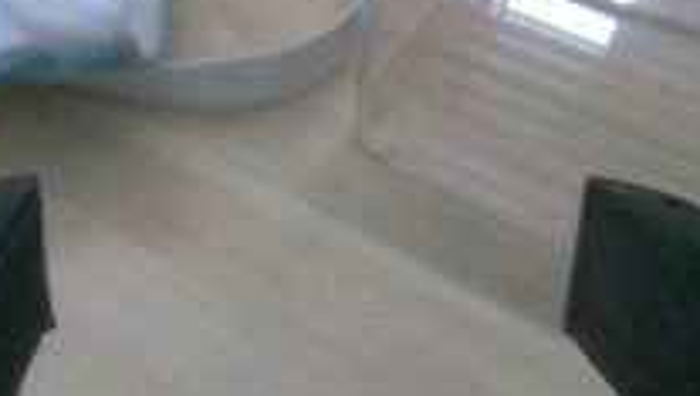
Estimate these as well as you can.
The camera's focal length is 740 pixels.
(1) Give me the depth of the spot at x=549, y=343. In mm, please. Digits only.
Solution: 187
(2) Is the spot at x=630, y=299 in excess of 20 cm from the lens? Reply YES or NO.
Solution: NO
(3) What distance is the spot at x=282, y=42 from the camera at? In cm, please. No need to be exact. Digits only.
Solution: 24
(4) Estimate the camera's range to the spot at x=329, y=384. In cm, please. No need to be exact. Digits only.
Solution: 18
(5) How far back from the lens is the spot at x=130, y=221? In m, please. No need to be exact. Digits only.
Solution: 0.20
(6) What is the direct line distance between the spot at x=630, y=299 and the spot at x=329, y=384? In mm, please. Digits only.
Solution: 99
